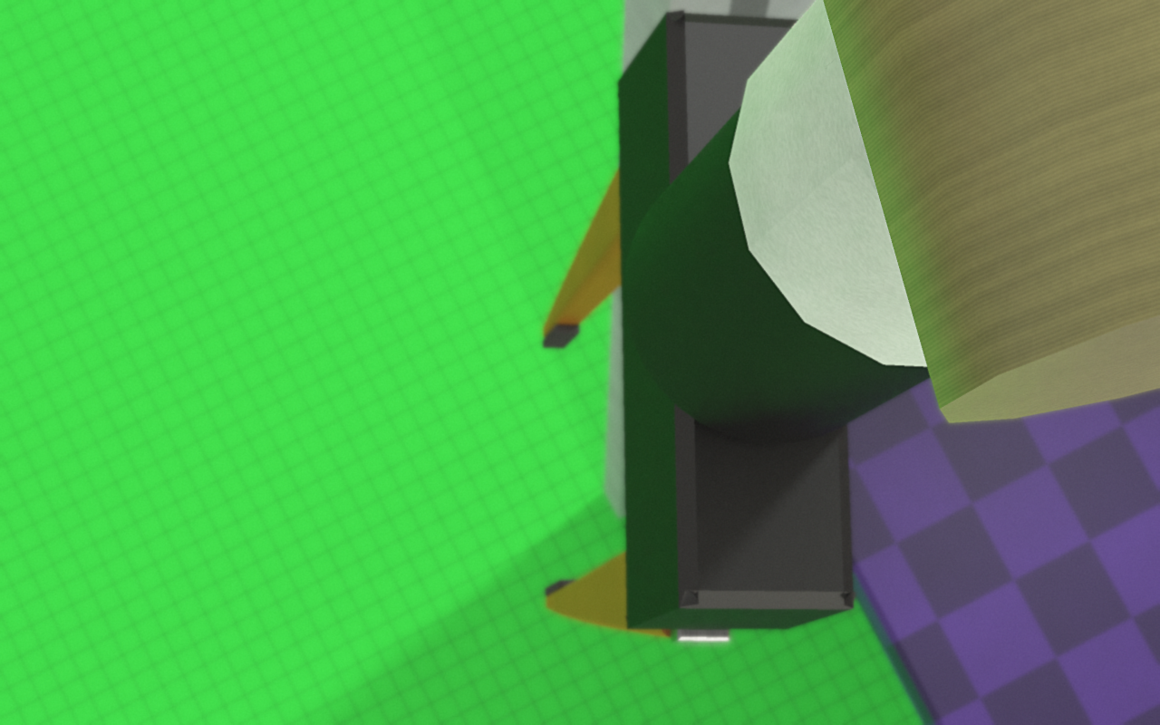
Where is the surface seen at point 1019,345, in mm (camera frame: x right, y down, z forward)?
(39, -2, 216)

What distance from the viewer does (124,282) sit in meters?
1.55

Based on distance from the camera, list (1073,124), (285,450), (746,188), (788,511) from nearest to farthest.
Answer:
(1073,124)
(746,188)
(788,511)
(285,450)

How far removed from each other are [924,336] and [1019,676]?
52.2 cm

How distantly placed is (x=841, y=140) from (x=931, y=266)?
0.128ft

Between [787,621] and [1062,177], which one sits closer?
[1062,177]

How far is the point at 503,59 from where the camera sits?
1.57 metres

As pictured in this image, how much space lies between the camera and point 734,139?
0.30 meters

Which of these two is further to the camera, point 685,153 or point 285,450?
point 285,450

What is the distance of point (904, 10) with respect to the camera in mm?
223

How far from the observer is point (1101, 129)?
8.22 inches

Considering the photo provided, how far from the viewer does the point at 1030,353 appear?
8.46 inches

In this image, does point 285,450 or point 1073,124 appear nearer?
point 1073,124

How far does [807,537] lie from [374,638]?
1.16 m

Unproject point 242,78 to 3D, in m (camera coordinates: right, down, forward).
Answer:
(-0.220, -0.185, 1.570)

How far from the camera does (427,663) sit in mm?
1503

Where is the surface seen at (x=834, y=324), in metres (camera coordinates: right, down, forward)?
(0.031, -0.005, 0.296)

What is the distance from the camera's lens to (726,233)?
314mm

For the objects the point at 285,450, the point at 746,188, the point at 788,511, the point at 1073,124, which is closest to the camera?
the point at 1073,124

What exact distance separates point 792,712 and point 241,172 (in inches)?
19.40

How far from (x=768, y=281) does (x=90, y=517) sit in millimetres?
1263

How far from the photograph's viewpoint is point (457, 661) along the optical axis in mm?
1503

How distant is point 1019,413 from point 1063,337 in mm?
43
